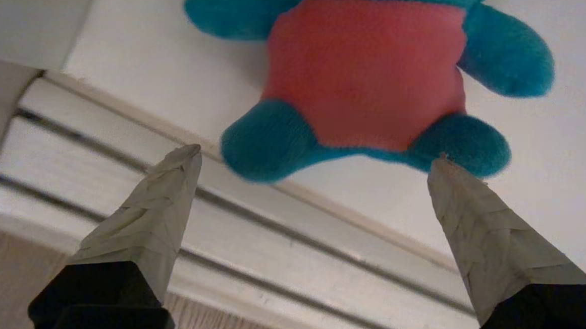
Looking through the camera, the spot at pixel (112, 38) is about 18 cm away.
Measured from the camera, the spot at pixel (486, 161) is 14 cm away.
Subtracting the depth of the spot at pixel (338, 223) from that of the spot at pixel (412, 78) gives -8 cm.
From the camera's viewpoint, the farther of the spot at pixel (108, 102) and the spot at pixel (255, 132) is the spot at pixel (108, 102).
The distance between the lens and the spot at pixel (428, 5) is 14 cm.
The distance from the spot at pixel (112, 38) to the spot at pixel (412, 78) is 15 cm.
